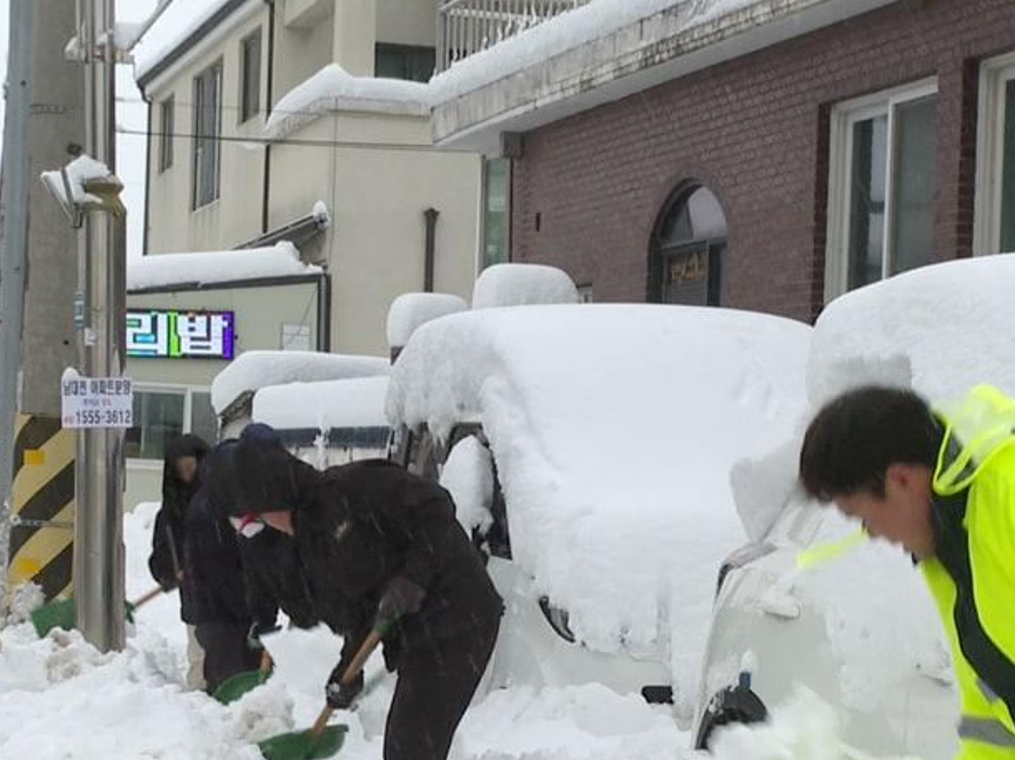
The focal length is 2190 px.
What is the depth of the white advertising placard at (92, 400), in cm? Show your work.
Endpoints: (60, 400), (133, 400)
Physical size: about 33.3 cm
Size in the image = 133 - 60 = 73 px
Depth = focal length * physical size / size in the image = 2190 * 33.3 / 73 = 999.0 cm
